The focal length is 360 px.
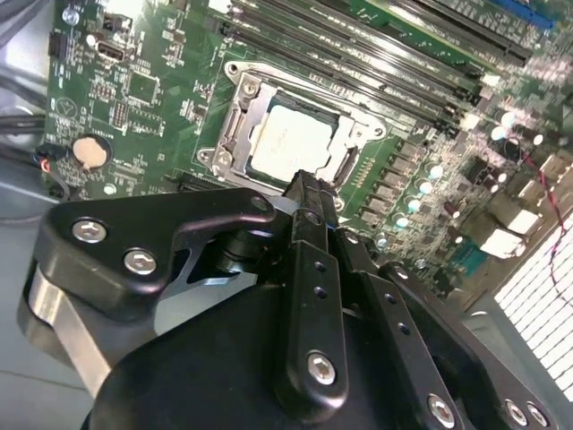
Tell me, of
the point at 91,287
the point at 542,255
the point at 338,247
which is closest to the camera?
the point at 91,287

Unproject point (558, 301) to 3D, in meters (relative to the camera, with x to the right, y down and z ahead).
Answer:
(0.154, 0.049, 0.197)

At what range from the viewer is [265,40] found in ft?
0.627

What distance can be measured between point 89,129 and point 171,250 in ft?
0.589

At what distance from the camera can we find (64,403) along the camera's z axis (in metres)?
0.139

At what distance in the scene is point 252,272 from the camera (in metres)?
0.112

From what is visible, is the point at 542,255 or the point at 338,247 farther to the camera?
the point at 542,255

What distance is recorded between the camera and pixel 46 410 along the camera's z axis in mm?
133

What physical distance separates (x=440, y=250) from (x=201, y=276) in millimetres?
213

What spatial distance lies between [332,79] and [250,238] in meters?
0.133

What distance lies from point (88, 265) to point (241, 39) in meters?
0.163

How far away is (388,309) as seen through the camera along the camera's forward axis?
8.7cm

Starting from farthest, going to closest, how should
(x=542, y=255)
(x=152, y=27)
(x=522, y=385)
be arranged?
(x=542, y=255)
(x=152, y=27)
(x=522, y=385)

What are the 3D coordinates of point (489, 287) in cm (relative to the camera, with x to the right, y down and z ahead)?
(14.1, 5.1, 24.4)

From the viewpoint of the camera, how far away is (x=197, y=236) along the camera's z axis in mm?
91

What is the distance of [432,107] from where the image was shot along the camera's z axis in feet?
0.688

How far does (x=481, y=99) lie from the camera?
0.191 m

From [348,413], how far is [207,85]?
7.36 inches

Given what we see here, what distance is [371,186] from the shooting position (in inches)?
9.36

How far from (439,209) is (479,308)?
7.5 centimetres

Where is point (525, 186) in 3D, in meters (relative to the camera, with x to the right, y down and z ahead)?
(0.152, -0.017, 0.222)

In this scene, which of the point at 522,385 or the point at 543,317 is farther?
the point at 543,317

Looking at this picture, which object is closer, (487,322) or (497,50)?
(497,50)
